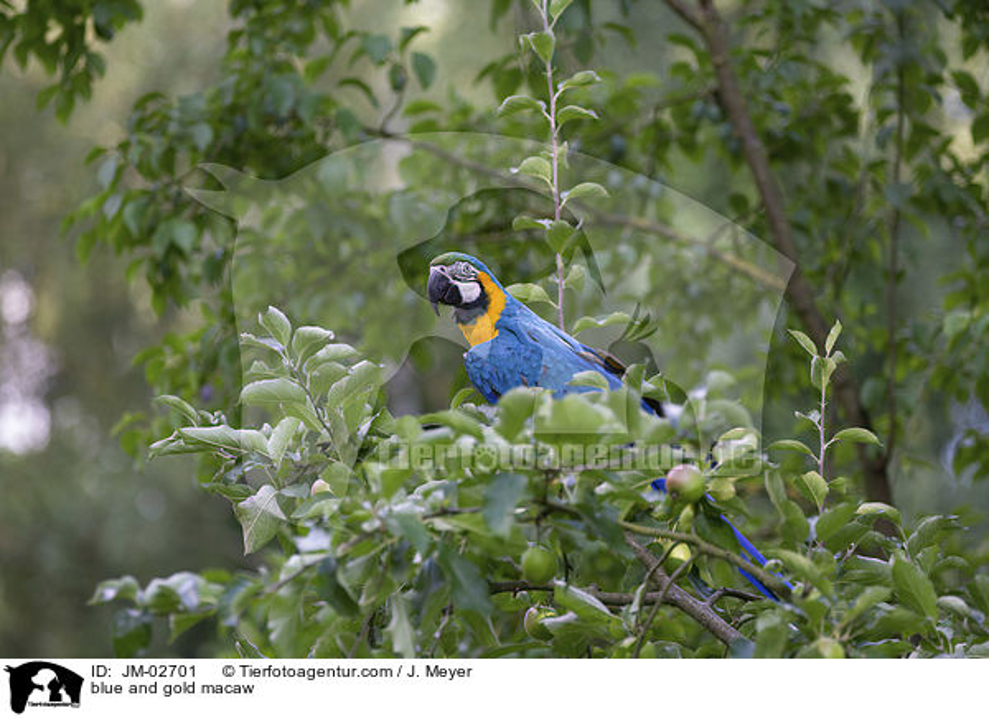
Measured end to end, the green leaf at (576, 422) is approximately 0.1 m.
